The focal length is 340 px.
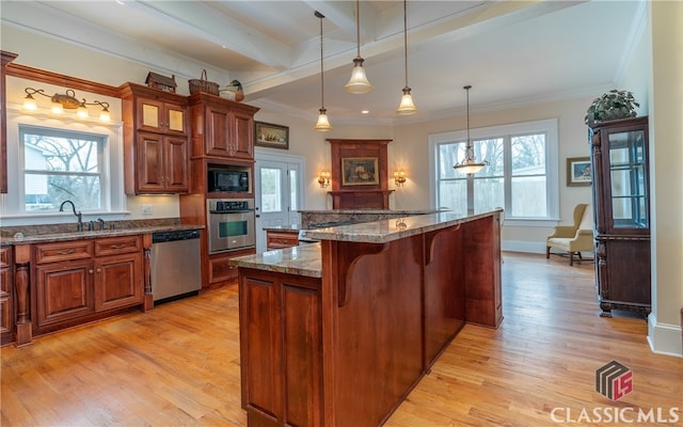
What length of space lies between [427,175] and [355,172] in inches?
63.7

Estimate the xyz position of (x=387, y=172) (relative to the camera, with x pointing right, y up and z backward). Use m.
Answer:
(1.10, 0.97, -7.98)

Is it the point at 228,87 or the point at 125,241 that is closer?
the point at 125,241

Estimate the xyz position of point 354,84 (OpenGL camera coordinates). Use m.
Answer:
(0.10, 1.00, -2.61)

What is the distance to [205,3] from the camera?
3424 mm

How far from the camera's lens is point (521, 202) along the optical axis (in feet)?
21.9

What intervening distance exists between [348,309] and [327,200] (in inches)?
242

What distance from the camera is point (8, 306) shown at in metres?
2.79

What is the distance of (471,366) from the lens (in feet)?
7.66

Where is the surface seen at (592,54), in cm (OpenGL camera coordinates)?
(341, 215, -456)

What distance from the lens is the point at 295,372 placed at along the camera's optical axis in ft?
5.02

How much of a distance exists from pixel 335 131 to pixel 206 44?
3892mm

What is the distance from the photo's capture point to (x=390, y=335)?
183cm

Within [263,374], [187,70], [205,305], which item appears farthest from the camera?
[187,70]

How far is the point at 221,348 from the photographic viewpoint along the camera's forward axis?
2686mm

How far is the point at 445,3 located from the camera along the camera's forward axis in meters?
3.20

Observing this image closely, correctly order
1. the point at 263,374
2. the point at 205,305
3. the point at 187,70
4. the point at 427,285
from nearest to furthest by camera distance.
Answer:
the point at 263,374 < the point at 427,285 < the point at 205,305 < the point at 187,70

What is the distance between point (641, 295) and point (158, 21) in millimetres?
5505

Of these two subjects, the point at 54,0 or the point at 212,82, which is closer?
the point at 54,0

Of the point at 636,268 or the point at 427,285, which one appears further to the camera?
the point at 636,268

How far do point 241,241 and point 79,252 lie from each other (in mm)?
1933

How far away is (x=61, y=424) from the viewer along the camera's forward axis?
180 cm

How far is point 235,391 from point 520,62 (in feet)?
17.2
